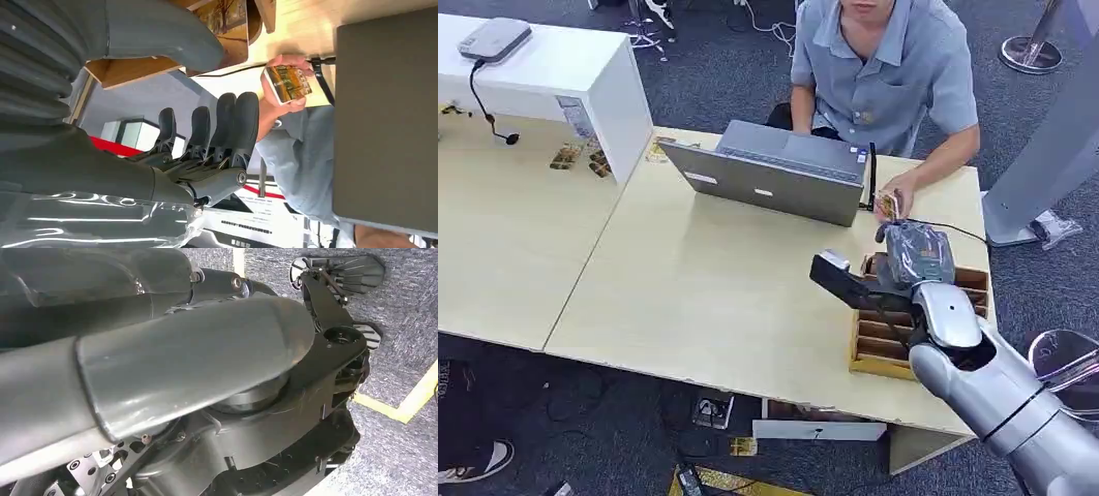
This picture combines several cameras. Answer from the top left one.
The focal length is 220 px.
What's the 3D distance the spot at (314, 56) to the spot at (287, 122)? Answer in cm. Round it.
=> About 45 cm.
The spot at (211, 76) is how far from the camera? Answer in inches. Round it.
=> About 21 in.
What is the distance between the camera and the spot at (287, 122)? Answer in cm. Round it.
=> About 85 cm.
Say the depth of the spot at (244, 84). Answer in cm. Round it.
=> About 56 cm.
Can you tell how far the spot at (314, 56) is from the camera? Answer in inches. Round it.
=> About 17 in.
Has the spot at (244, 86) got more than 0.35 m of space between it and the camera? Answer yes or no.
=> Yes.
